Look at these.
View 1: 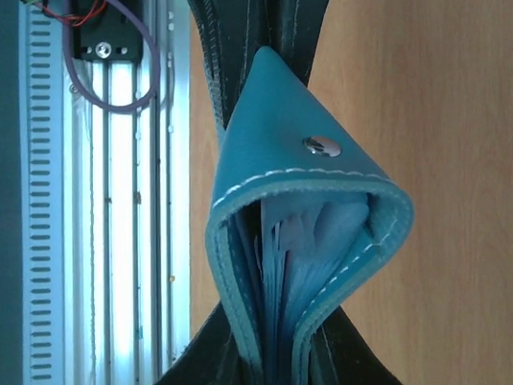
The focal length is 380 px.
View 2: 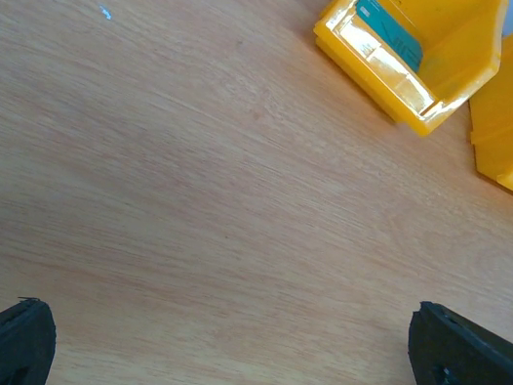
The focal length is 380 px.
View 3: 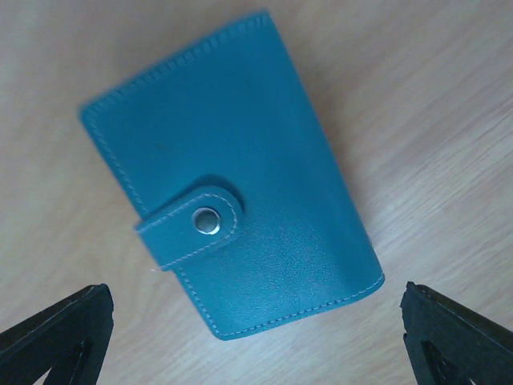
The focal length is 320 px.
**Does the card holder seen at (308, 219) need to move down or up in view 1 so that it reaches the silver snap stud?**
up

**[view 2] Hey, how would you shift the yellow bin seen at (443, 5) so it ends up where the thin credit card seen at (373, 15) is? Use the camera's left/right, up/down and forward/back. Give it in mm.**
left by 71; down by 14; back by 10

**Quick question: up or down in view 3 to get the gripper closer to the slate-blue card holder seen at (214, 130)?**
up

